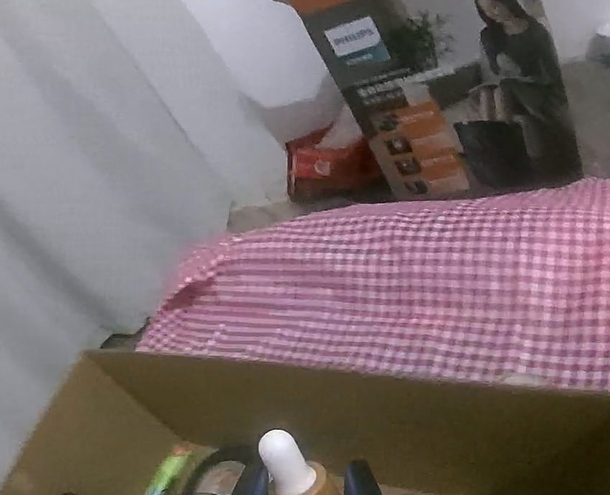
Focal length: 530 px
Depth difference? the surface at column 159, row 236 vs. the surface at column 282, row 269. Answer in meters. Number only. 0.917
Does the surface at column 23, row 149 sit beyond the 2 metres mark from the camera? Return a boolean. False
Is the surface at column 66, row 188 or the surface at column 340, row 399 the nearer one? surface at column 340, row 399
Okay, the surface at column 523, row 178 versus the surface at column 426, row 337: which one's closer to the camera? surface at column 426, row 337
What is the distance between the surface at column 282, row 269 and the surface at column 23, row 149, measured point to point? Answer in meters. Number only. 0.949
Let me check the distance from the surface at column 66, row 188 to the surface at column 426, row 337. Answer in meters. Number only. 1.086
